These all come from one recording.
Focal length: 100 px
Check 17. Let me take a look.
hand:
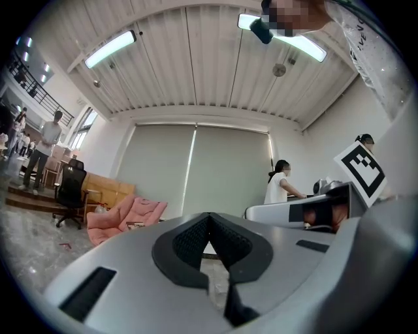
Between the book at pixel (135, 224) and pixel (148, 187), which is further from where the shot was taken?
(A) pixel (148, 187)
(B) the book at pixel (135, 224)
(A) pixel (148, 187)
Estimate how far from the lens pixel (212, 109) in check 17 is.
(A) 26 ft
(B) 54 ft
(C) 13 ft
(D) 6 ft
(D) 6 ft
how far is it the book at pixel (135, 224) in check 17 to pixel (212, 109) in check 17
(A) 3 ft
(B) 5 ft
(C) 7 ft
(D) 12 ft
(C) 7 ft
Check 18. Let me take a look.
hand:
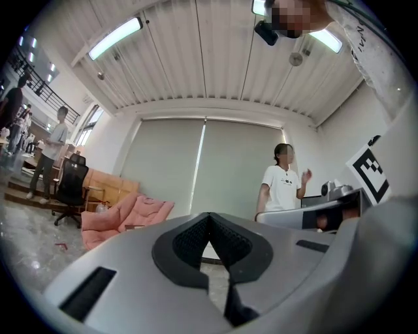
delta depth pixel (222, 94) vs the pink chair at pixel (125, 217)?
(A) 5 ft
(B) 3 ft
(B) 3 ft
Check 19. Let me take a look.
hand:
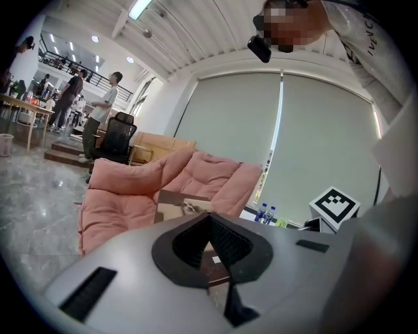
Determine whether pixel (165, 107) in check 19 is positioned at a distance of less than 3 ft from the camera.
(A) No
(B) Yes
(A) No
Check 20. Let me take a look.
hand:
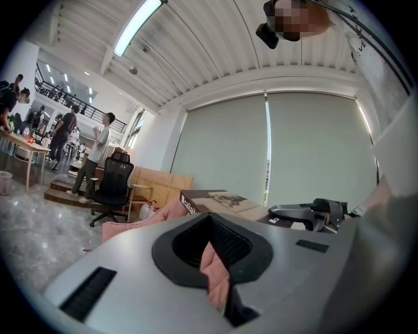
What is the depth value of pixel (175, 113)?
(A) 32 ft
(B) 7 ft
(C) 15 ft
(B) 7 ft
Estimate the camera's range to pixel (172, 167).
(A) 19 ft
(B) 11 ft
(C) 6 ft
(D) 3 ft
(C) 6 ft
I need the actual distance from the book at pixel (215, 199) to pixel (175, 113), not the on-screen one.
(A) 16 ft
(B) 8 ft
(B) 8 ft
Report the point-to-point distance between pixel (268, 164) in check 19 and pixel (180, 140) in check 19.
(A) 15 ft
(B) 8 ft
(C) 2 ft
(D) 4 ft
(D) 4 ft
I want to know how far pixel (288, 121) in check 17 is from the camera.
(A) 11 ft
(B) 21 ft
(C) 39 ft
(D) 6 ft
(D) 6 ft
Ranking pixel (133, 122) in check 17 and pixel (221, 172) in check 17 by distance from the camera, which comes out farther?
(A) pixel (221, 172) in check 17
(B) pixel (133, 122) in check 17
(B) pixel (133, 122) in check 17
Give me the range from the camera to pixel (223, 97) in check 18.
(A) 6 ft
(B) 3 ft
(A) 6 ft
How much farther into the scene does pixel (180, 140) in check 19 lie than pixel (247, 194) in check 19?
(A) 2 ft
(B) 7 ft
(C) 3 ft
(C) 3 ft
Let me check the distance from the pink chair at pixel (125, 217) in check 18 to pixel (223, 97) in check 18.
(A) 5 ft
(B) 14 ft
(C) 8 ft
(C) 8 ft
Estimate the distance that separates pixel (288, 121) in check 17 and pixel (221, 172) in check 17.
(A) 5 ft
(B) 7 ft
(B) 7 ft
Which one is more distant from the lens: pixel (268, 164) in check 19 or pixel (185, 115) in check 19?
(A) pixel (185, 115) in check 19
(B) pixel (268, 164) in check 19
(A) pixel (185, 115) in check 19
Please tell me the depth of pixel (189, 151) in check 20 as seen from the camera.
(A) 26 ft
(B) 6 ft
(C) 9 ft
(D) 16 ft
(B) 6 ft
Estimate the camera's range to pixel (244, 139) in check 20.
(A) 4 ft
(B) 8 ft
(A) 4 ft
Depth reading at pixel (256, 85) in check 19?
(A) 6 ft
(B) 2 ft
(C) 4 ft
(C) 4 ft
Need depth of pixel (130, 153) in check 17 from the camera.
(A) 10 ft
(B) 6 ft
(B) 6 ft
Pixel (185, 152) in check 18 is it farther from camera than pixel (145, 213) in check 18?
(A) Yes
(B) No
(A) Yes
